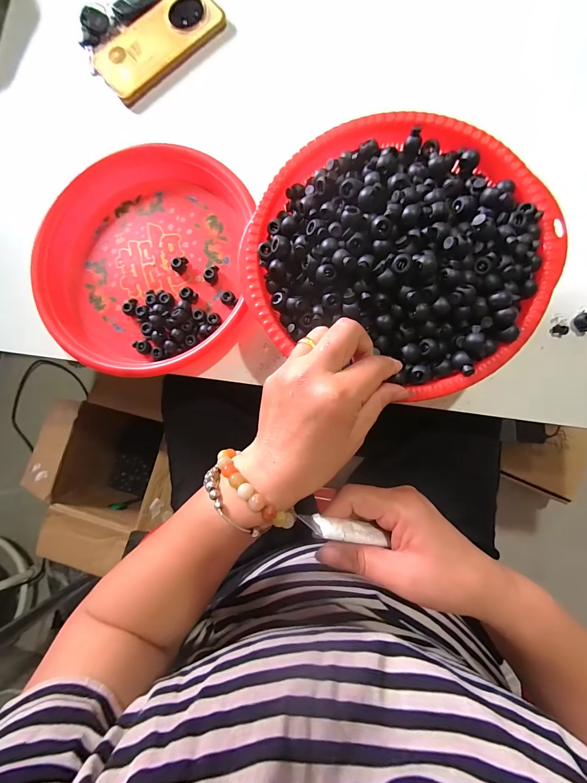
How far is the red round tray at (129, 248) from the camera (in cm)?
35.2
